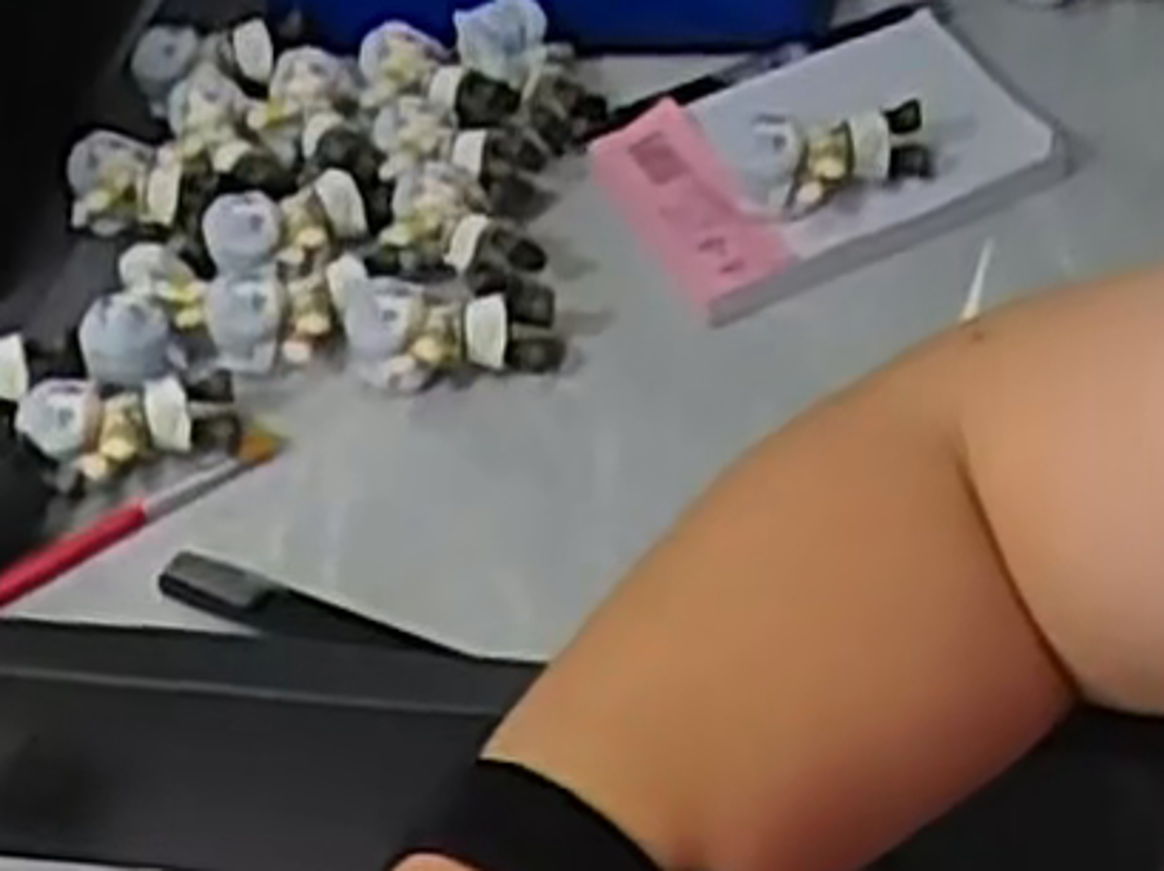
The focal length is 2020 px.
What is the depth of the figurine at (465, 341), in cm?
61.8
